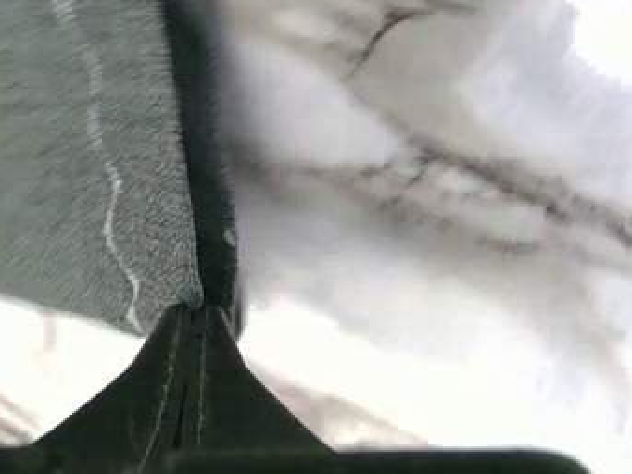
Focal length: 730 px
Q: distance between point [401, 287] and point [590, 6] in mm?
76 mm
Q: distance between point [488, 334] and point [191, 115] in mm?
85 mm
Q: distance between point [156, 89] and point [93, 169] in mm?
31 mm
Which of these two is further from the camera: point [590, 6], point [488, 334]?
point [488, 334]
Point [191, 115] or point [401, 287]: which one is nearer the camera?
point [191, 115]
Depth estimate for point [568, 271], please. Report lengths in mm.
155 mm
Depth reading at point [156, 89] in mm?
143 mm
